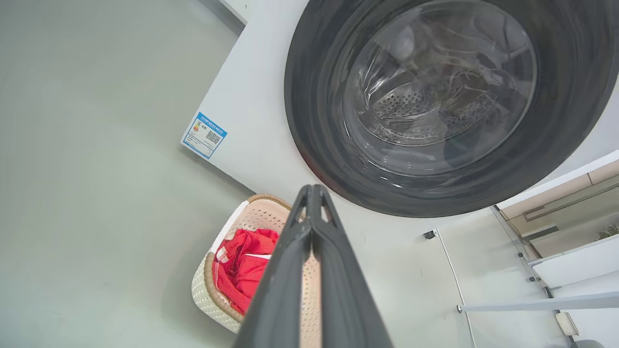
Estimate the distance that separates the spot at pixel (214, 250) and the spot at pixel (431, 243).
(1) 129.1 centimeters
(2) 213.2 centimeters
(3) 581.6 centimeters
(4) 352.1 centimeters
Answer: (1) 129.1 centimeters
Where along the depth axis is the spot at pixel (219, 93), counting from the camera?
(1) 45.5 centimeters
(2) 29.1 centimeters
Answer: (1) 45.5 centimeters
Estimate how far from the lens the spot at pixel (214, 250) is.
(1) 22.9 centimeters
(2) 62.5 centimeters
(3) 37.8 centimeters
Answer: (3) 37.8 centimeters
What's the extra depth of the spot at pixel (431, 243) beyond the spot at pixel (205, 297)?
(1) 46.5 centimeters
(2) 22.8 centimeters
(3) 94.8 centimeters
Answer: (3) 94.8 centimeters
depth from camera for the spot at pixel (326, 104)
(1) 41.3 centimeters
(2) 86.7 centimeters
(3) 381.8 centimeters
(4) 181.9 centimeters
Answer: (1) 41.3 centimeters
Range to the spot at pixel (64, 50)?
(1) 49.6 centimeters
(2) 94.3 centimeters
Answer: (1) 49.6 centimeters
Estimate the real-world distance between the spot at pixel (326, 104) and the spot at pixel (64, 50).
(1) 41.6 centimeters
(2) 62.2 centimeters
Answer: (2) 62.2 centimeters
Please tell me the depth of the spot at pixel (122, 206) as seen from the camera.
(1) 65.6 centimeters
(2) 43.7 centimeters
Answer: (2) 43.7 centimeters
